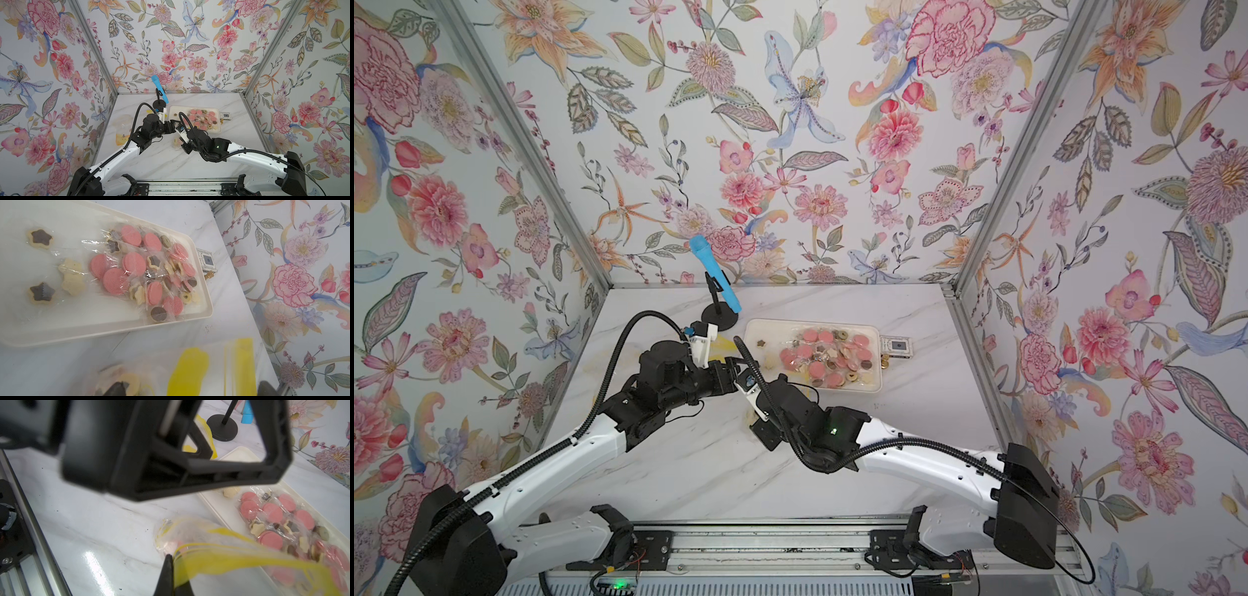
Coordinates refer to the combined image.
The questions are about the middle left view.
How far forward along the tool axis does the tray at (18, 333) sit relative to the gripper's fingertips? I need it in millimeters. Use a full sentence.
The approach-axis offset between the TCP and the tray at (18, 333) is 105 mm.
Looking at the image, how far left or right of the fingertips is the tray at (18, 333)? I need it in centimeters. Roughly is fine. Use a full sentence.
To line the gripper up with the tray at (18, 333), it needs to move 20 cm to the left.
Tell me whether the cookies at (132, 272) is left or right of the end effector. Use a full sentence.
With the gripper as reference, the cookies at (132, 272) sits to the left.
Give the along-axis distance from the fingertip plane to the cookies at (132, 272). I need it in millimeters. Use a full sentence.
The remaining forward travel before the fingers are even with the cookies at (132, 272) is 232 mm.
